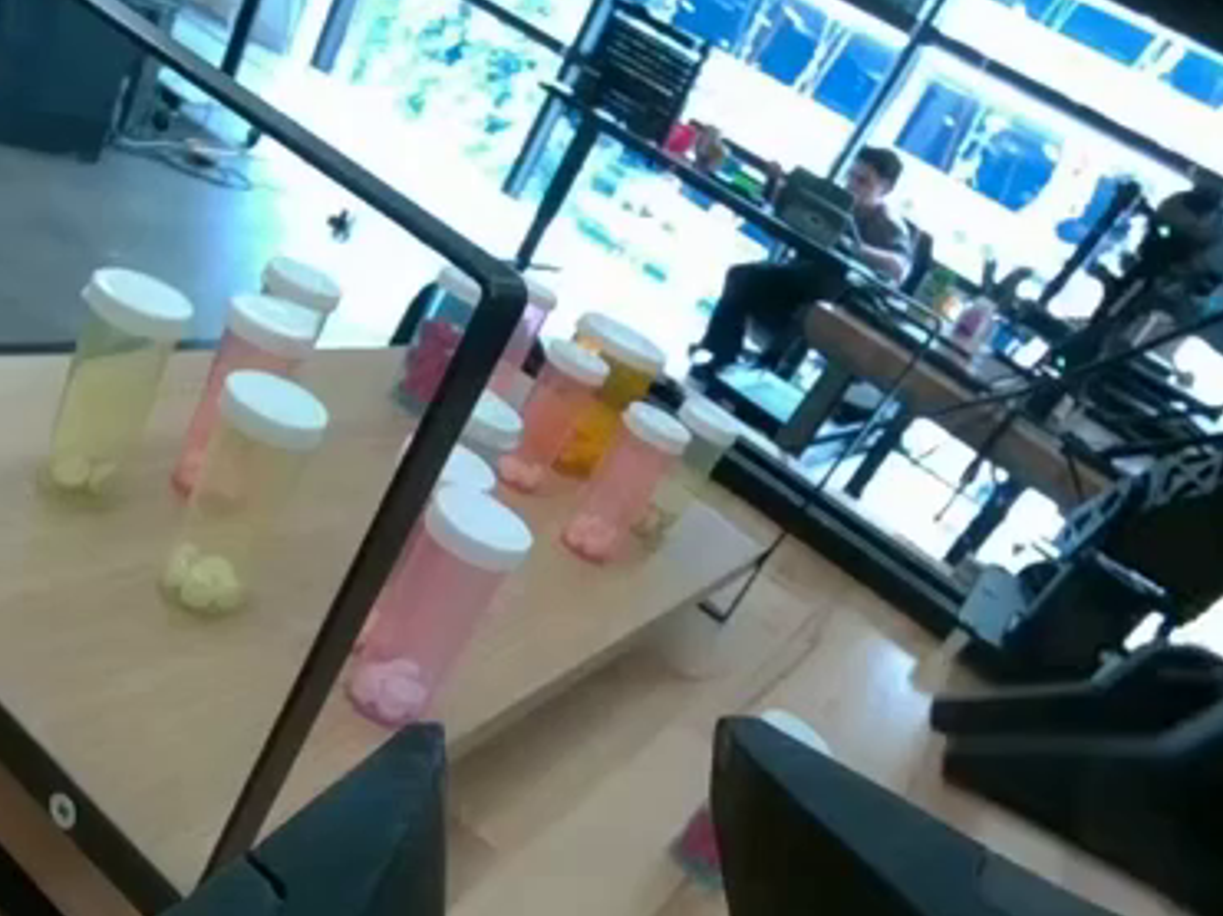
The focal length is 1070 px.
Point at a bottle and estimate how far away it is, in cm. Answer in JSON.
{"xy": [136, 321], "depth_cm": 28.1}
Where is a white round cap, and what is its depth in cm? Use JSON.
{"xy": [482, 535], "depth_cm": 26.2}
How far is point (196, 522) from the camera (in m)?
0.285
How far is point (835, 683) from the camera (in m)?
0.558
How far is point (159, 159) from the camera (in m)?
3.684
